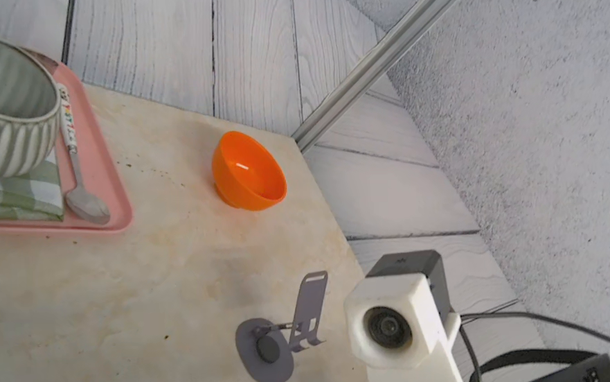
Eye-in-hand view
Check whether pixel <597, 50> lies at a greater depth than pixel <47, 236>. Yes.
What's the depth to pixel <167, 208>? Maybe 58.5 centimeters.
In this image, which is closer: pixel <103, 207> or pixel <276, 322>? Pixel <103, 207> sits closer.
Guess how far pixel <360, 353> is from the lens. Its depth is about 17.3 centimeters.
What is the true 3D distance from pixel <47, 236> to pixel <597, 50>? I get 72.4 centimeters.
